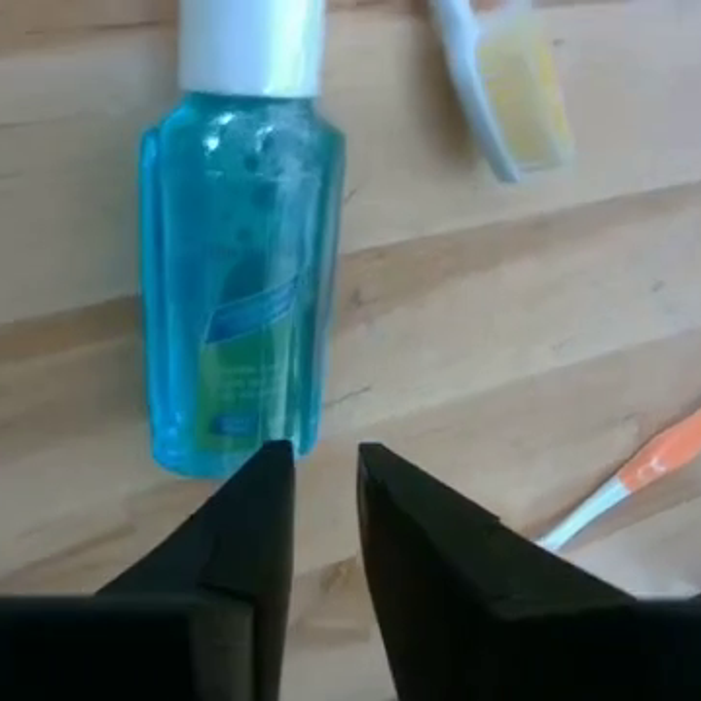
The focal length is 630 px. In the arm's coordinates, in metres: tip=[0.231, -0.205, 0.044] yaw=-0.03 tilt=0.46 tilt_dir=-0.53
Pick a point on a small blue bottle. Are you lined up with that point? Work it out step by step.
Small blue bottle: at (232, 258)
Spot straight below the gripper: (290, 418)
Gap right in the image ≈ -0.009 m
Gap up in the image ≈ 0.033 m
Image right, in the arm's axes = (cos(yaw), sin(yaw)) = (cos(-0.03), sin(-0.03)) = (1.000, -0.030)
Image up, in the arm's axes = (-sin(yaw), cos(yaw)) = (0.030, 1.000)
Move = gap right · image right + gap up · image up = -0.009 · (1.000, -0.030) + 0.033 · (0.030, 1.000) = (-0.008, 0.033) m
Goal = tip + move = (0.231, -0.205) + (-0.008, 0.033) = (0.223, -0.172) m
Length of the move = √((-0.008)² + 0.033²) = 0.034 m
Lined up (within 0.02 m)? 0.034 ≥ 0.02, so no
